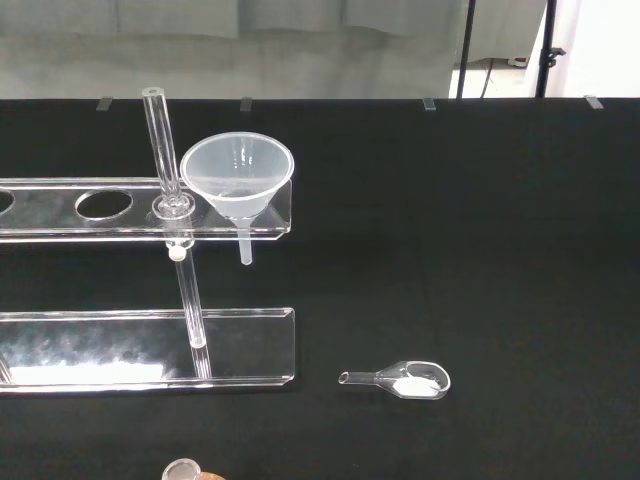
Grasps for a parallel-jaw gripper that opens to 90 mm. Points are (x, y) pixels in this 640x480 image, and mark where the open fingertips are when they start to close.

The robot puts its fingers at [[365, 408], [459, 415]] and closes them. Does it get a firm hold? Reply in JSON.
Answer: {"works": false, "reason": "misses"}

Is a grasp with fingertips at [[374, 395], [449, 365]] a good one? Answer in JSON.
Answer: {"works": false, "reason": "slips"}

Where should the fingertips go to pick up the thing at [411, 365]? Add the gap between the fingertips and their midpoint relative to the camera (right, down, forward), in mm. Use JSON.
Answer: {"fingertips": [[369, 371], [457, 388]], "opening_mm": 87, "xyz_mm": [88, 137, 601]}

